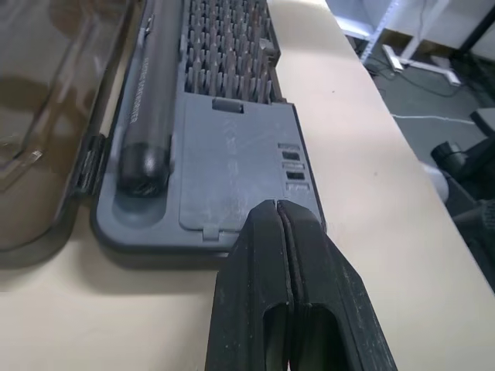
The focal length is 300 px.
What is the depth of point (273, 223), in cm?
7.6
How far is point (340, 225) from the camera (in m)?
0.13
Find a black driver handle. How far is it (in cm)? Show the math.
Pixel: (151, 100)
Edges: (134, 96), (174, 100)
Span in the image = √((174 - 134)² + (100 - 96)²) = 40 px
True span ≈ 1.6 cm
Depth = focal length × true span / span in the image = 300 × 1.6 / 40 = 12.0 cm
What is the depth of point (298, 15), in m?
0.25
